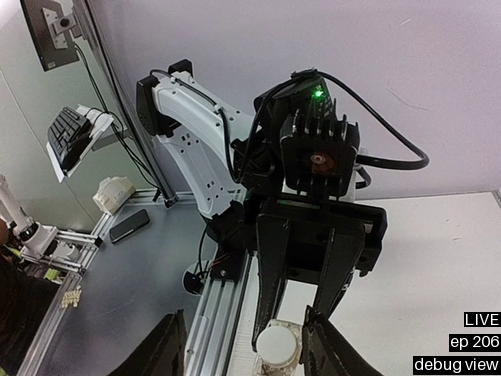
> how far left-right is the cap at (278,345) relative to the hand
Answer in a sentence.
Seen from the wrist camera, the cap at (278,345) is offset from the fingertips by 1.1 centimeters to the right.
